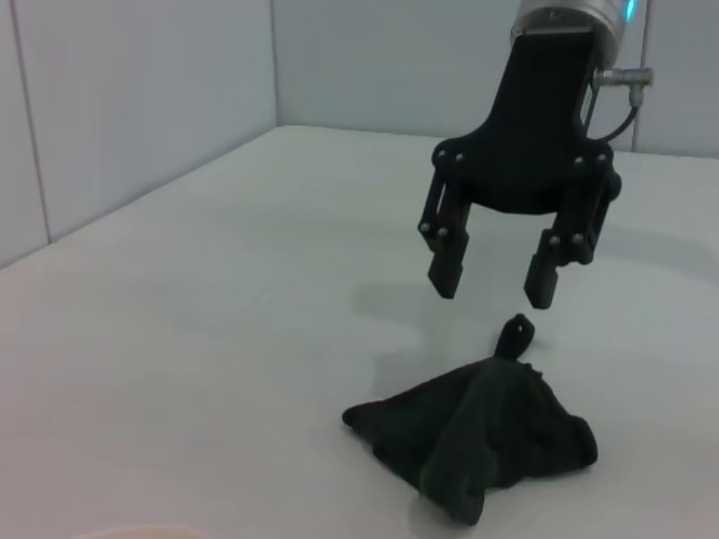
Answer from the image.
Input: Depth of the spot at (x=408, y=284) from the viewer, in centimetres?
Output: 61.5 cm
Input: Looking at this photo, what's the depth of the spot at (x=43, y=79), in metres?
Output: 0.663 m
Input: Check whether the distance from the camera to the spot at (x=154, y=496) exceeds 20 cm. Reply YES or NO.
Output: YES
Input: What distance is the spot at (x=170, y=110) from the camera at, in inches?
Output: 32.1 in
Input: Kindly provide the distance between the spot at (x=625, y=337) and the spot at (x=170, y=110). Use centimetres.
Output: 46.7 cm
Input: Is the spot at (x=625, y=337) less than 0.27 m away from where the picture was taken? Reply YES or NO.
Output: NO
